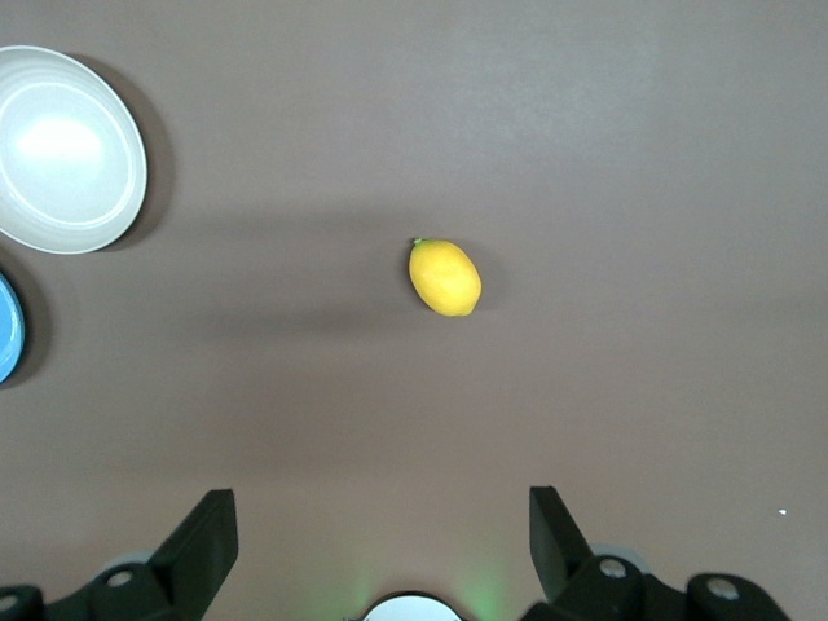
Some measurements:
Sliding the blue plate at (7, 330) straight sideways out of the frame, which way is the shorter trip, right or left?
Answer: left
Is the white plate at (65, 149) closer to the image's left edge than to its right edge?
Answer: yes
